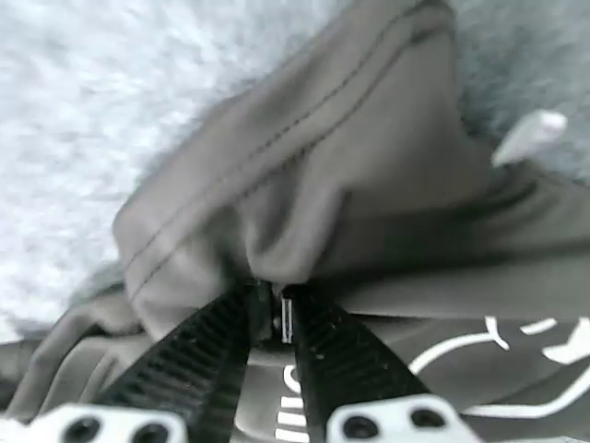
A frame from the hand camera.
How far is point (315, 52) from where the picture was taken?
roughly 94 millimeters
Point (220, 128) — depth?
roughly 103 millimeters
Please give distance of point (315, 52) from point (248, 83).
roughly 17 millimeters
Could you check if point (332, 321) is closer to the camera than 140 millimeters? Reply YES or NO.
YES
does the camera sit more than 50 millimeters from point (248, 83)
Reply YES or NO.
YES
From the camera's point of view, is point (331, 77) or point (117, 197) farther away?
point (117, 197)
